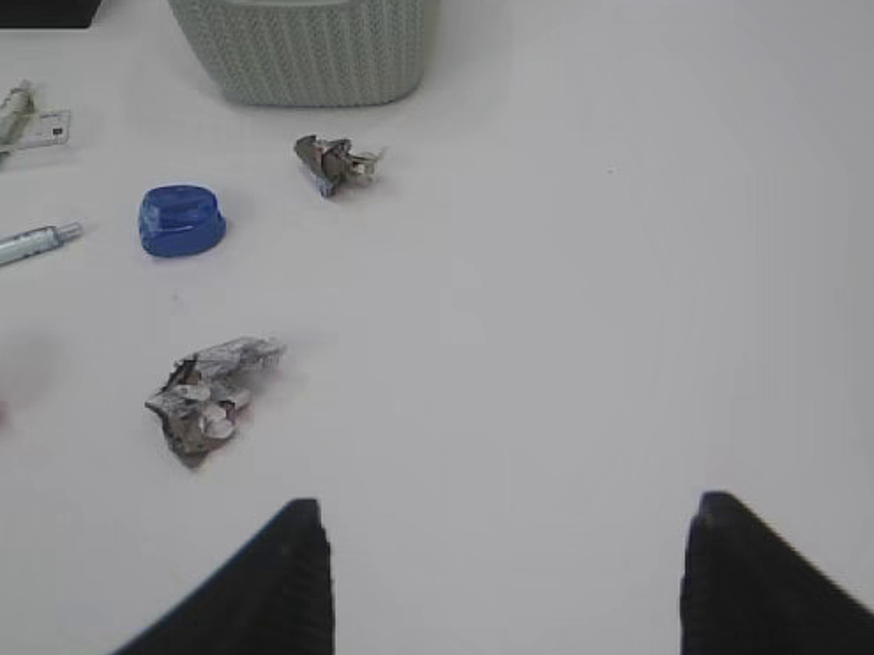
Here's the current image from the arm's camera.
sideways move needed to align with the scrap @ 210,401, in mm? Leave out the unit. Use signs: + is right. -124
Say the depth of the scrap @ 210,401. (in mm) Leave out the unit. 380
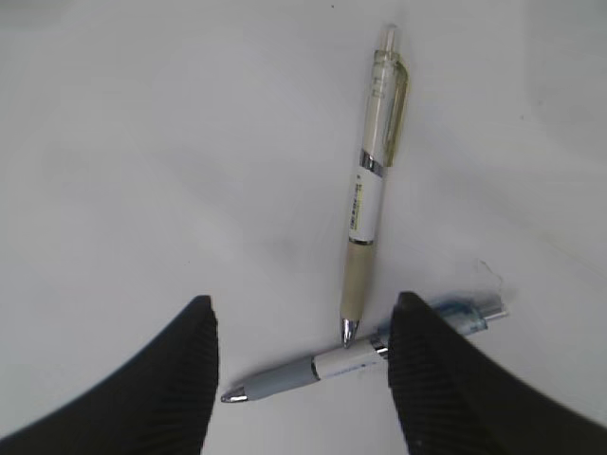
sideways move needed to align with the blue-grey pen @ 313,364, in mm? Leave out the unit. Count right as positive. 8
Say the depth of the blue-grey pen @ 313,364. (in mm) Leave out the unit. 236
